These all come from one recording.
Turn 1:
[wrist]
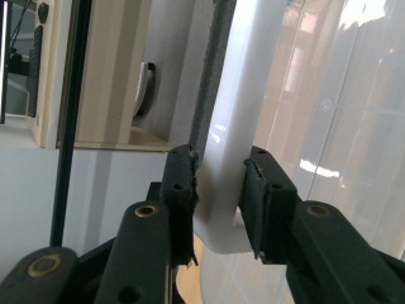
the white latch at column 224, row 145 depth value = 0.1 metres
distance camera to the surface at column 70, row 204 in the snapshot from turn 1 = 1.3 metres
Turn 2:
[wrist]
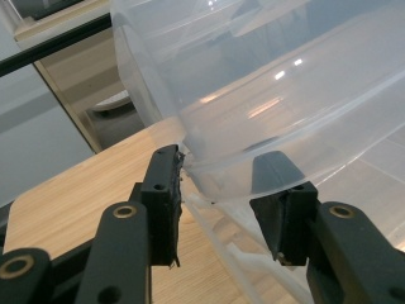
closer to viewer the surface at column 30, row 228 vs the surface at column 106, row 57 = The surface at column 30, row 228
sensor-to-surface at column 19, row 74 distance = 1.1 metres
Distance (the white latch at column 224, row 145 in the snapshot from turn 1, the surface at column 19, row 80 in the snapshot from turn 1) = 2.0 metres
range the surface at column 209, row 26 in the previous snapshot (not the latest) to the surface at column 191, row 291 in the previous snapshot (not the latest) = 1.3 metres
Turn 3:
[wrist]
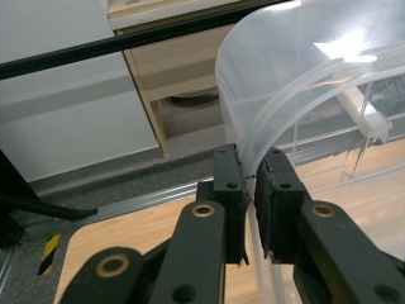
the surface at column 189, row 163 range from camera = 1.4 metres
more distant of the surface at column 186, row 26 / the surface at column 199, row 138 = The surface at column 199, row 138
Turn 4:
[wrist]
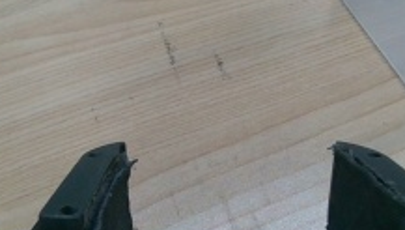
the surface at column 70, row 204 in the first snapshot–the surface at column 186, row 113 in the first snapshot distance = 0.8 metres
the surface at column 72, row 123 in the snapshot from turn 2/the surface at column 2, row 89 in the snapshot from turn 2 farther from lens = The surface at column 72, row 123 in the snapshot from turn 2
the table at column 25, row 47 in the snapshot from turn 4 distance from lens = 0.2 metres
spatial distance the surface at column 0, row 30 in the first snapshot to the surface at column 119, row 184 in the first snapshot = 0.9 metres
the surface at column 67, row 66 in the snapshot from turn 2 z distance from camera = 1.2 metres
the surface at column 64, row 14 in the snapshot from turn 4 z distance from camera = 0.2 metres
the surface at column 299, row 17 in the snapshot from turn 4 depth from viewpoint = 0.2 metres
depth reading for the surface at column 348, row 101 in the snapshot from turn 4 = 0.2 metres
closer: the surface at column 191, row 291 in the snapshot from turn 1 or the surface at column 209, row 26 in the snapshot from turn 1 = The surface at column 191, row 291 in the snapshot from turn 1
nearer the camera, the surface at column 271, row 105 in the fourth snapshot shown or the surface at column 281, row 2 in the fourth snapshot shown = The surface at column 271, row 105 in the fourth snapshot shown
